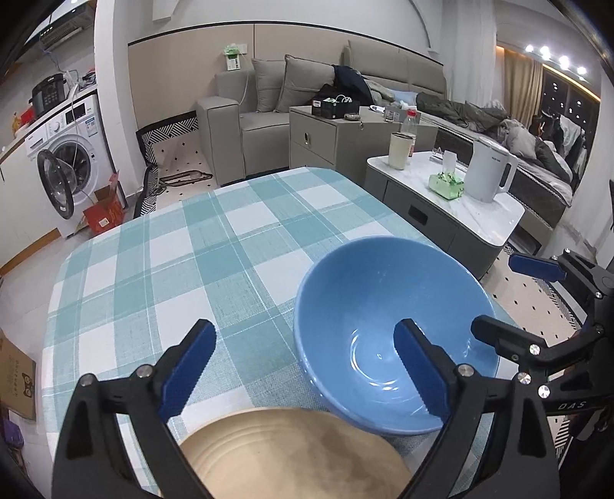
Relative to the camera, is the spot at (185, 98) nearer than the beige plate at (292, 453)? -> no
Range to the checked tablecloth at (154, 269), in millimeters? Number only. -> 308
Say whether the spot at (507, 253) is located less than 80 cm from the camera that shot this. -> no
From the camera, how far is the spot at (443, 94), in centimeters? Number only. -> 236.6
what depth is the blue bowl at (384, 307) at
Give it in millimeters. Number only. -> 223
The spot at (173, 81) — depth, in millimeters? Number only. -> 1240
